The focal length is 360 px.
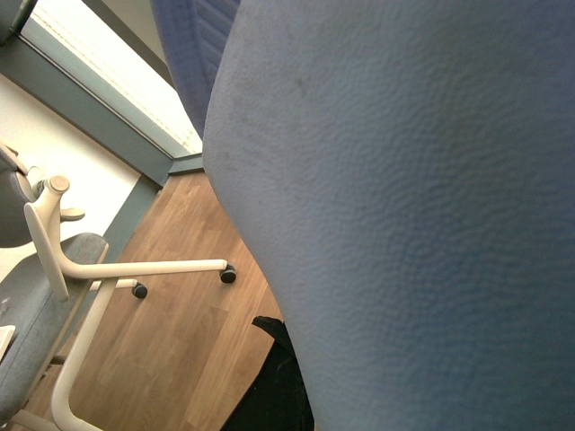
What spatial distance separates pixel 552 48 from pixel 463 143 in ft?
0.071

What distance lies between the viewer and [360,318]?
0.244 ft

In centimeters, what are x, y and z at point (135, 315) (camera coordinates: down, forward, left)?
(33.1, 124.8, 53.1)

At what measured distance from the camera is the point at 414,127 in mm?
71

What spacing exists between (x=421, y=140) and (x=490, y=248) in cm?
2.4

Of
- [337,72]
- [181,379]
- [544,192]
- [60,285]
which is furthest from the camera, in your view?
[181,379]

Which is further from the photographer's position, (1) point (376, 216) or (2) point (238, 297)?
(2) point (238, 297)

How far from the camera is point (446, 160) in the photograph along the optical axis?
2.67 inches

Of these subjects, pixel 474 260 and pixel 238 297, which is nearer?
pixel 474 260

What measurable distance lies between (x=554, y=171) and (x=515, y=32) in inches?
1.03

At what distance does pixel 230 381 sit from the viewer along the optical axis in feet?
2.819

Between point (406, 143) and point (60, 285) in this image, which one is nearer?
point (406, 143)

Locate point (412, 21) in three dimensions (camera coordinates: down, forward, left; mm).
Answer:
(-38, 68, -24)

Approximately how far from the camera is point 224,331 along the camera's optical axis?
96.1cm

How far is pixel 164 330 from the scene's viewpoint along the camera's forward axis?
3.634 feet

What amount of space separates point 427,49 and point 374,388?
0.067 meters

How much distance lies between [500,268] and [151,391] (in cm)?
111.7

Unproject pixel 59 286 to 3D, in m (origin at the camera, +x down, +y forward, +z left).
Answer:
(0.118, 0.638, 0.408)

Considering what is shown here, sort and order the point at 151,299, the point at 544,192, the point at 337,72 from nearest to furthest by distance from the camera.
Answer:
the point at 544,192 < the point at 337,72 < the point at 151,299

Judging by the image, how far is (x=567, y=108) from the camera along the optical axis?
0.203ft

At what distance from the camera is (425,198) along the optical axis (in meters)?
0.068

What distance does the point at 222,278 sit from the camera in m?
1.054
